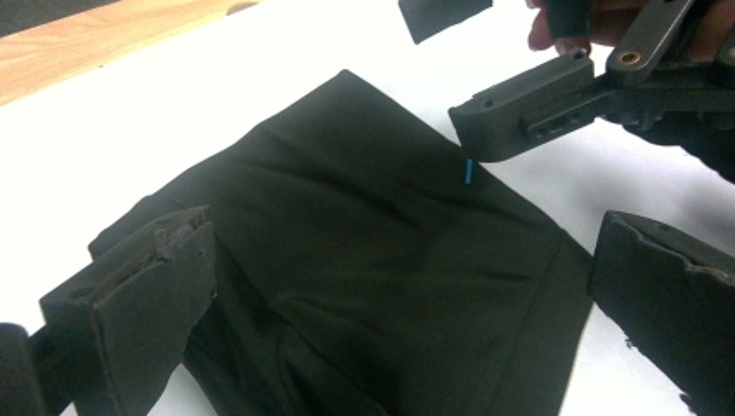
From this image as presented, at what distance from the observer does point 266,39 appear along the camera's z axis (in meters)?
0.307

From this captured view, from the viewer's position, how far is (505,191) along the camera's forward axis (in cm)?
25.0

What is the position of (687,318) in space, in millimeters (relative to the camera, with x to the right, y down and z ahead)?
(55, 19, 65)

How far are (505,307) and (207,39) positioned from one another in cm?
28.8

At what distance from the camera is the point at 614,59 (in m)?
0.105

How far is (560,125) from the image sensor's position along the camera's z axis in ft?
0.377

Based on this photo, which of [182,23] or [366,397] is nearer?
[366,397]

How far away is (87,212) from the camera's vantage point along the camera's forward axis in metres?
0.196

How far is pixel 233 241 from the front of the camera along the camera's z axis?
19.3cm

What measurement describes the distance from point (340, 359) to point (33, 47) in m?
0.331

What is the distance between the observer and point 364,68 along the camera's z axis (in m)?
0.305

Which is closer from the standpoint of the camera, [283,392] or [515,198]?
[283,392]

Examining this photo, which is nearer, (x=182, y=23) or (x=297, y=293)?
(x=297, y=293)

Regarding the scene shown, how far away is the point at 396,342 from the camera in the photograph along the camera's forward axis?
178 mm

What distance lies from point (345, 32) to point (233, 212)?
21.1cm

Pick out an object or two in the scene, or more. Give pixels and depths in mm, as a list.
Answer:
- tiny blue tag (468,172): 252 mm

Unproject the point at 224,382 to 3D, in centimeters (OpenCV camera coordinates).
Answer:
(-6.1, 7.4, 16.0)

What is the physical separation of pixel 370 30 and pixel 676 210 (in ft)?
0.937
